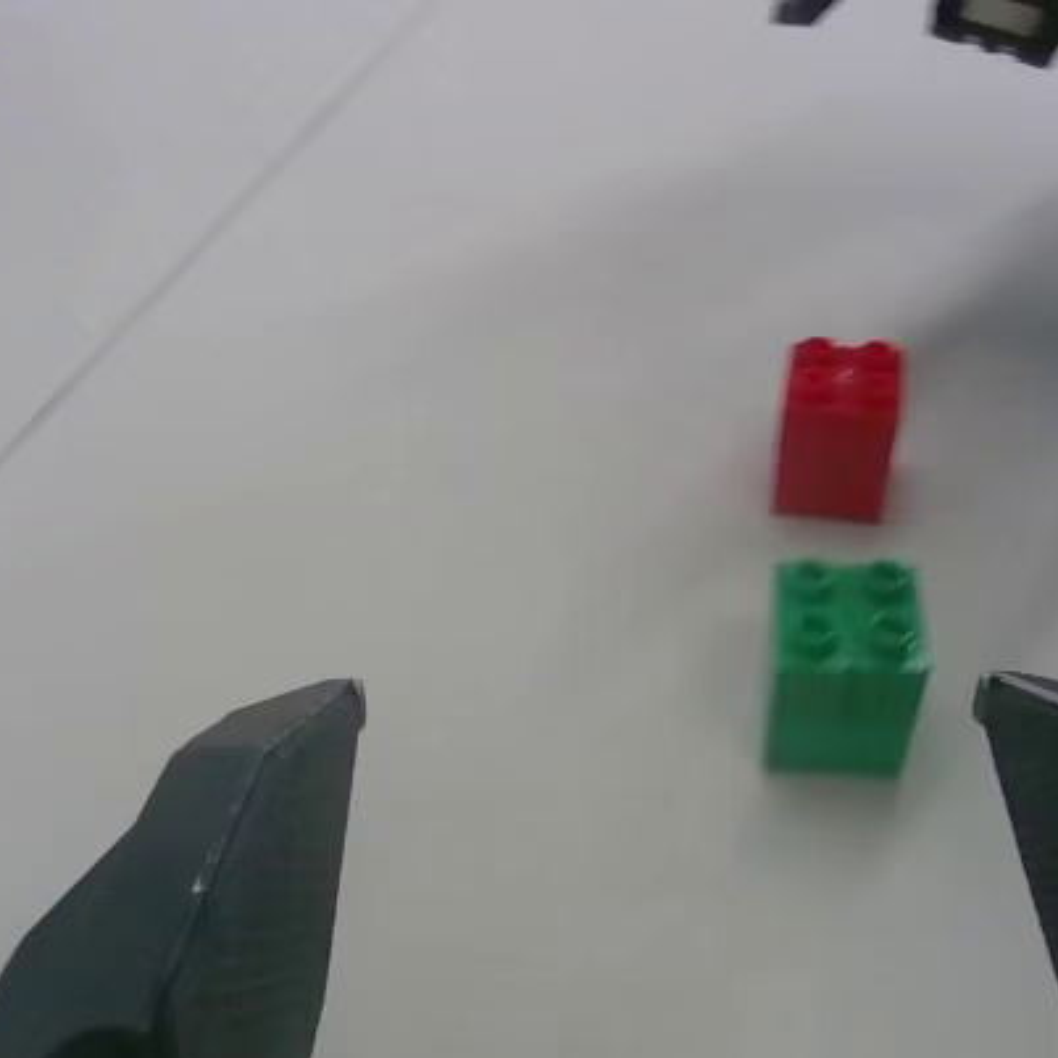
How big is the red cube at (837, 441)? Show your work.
Actual size ≈ 4.7 cm
Edges: (828, 516), (849, 349)
Size in pixels = √((849 − 828)² + (516 − 349)²) = 168 px
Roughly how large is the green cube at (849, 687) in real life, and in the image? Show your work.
Actual size ≈ 4.6 cm
Edges: (845, 773), (855, 568)
Size in pixels = √((855 − 845)² + (773 − 568)²) = 205 px
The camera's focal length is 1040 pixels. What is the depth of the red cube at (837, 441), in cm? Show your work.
Depth = focal length × actual size ÷ size in pixels = 1040 × 4.7 ÷ 168 = 29.1 cm
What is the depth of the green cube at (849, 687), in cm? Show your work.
Depth = focal length × actual size ÷ size in pixels = 1040 × 4.6 ÷ 205 = 23.3 cm
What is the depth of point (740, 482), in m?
0.307
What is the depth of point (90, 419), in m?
0.373
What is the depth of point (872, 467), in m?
0.280
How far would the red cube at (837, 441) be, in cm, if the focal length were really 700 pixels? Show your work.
Depth = focal length × actual size ÷ size in pixels = 700 × 4.7 ÷ 168 = 19.6 cm
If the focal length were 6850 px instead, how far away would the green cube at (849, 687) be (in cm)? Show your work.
Depth = focal length × actual size ÷ size in pixels = 6850 × 4.6 ÷ 205 = 153.7 cm
